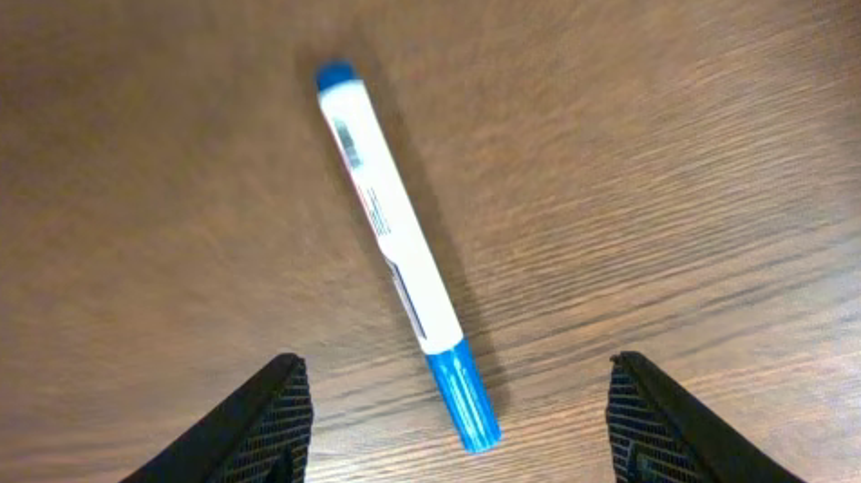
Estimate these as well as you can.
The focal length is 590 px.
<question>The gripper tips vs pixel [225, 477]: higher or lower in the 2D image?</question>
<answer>higher</answer>
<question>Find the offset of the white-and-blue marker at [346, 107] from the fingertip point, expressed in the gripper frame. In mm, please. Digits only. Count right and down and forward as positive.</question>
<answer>(-37, -9, 108)</answer>
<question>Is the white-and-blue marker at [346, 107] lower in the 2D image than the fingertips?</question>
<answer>no</answer>
